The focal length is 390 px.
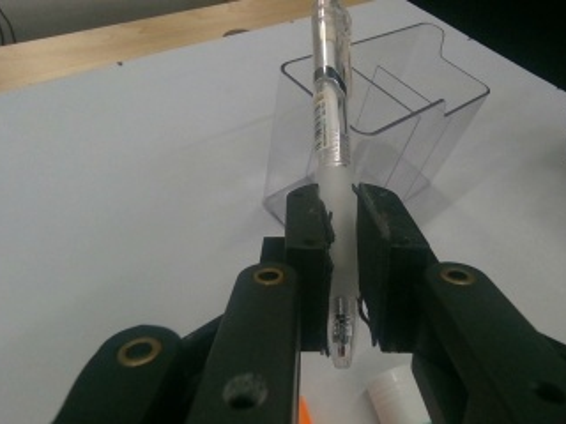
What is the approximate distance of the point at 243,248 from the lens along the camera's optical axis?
0.782 feet

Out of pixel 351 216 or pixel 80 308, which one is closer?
pixel 351 216

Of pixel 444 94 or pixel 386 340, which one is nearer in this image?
pixel 386 340

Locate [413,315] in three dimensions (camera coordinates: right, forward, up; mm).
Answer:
(28, 80, -22)

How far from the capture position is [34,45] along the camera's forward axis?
0.375 meters

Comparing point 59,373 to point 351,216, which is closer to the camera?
point 351,216

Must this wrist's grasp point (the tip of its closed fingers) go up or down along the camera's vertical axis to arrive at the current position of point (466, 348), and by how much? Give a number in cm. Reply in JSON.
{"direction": "down", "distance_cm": 1.9}

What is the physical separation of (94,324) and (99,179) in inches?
4.03

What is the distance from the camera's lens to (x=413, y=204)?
0.282m

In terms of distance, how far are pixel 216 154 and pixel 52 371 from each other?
0.168 meters

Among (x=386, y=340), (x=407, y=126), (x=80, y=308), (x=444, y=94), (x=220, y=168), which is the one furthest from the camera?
(x=220, y=168)

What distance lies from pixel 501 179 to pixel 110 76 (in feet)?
1.115

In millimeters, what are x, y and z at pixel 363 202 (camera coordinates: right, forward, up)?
(20, 95, 2)

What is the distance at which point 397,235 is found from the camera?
0.259ft

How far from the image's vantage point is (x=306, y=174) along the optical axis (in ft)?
0.677

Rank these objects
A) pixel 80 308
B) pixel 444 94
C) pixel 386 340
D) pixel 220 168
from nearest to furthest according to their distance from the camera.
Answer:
1. pixel 386 340
2. pixel 80 308
3. pixel 444 94
4. pixel 220 168

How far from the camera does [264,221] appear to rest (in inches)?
9.96

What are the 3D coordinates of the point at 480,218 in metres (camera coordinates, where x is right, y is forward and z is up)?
(0.148, 0.281, -0.005)

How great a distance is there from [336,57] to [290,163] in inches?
3.07

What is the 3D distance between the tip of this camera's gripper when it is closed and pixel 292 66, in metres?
0.109

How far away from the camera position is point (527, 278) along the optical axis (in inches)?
9.85

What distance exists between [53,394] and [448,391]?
0.588ft

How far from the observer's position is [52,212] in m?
0.238

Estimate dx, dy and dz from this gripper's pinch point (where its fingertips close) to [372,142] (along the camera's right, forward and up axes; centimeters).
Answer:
(2.4, 5.4, 3.2)

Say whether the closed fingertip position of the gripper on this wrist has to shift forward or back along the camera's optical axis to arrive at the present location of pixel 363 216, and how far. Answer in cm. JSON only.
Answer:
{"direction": "back", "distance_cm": 1.7}

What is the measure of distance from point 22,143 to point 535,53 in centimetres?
64.9

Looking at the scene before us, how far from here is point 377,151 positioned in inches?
6.97
